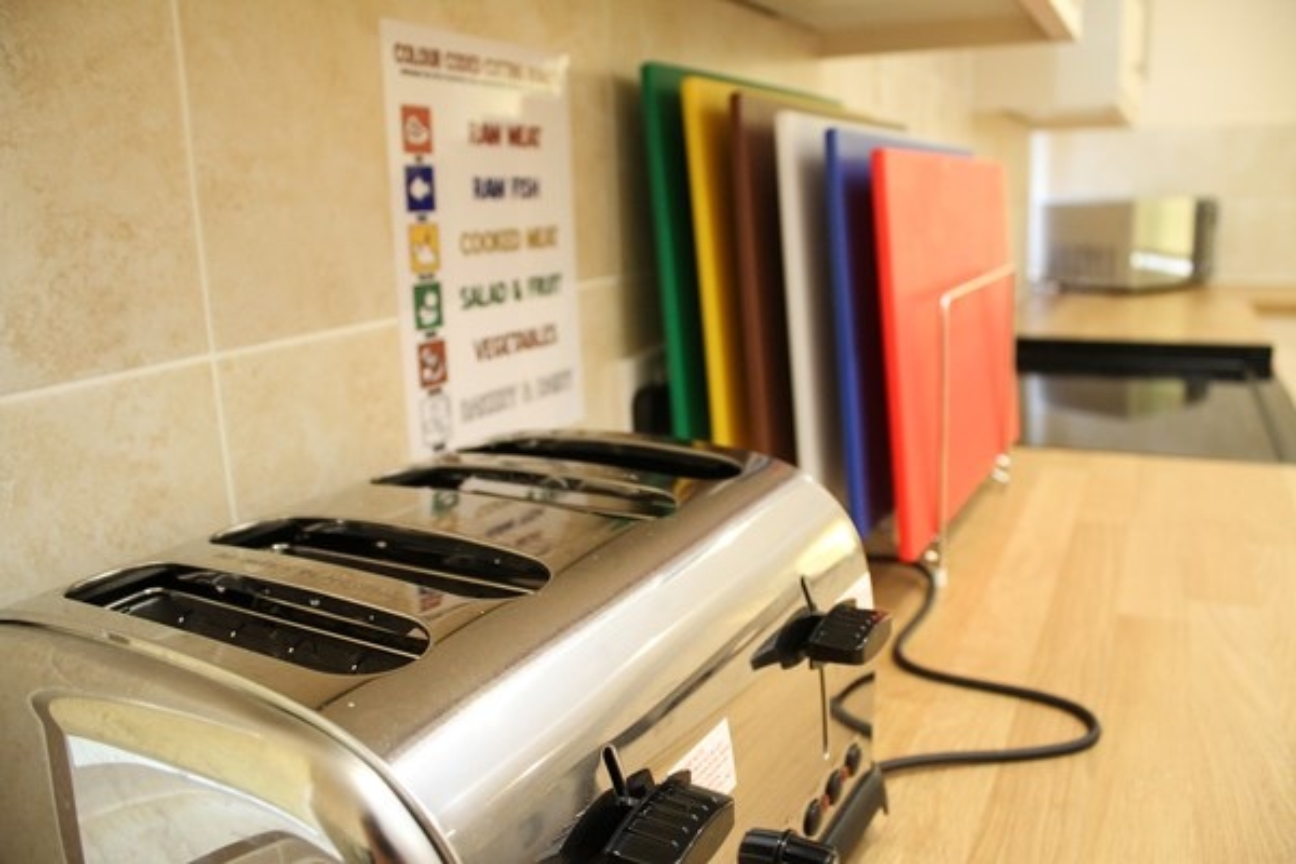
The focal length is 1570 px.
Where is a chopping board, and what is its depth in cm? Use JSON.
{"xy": [916, 353], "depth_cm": 106.1}
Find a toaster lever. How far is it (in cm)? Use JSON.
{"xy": [826, 638], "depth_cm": 71.9}
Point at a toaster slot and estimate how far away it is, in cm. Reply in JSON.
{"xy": [262, 616], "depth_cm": 64.8}
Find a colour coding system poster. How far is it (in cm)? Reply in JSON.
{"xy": [482, 234], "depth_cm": 90.2}
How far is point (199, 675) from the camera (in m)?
0.58
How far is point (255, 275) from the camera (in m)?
0.76
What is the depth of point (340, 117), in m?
0.80
